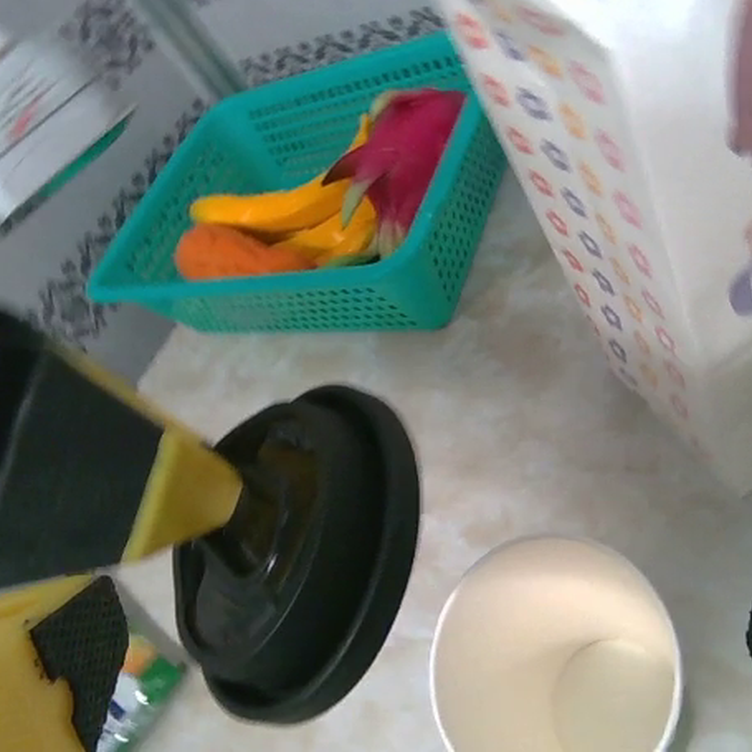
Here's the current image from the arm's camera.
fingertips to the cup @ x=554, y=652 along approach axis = 14.9 cm
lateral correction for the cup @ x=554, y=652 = Right
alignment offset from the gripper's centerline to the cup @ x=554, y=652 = Right by 5.7 cm and down by 18.6 cm
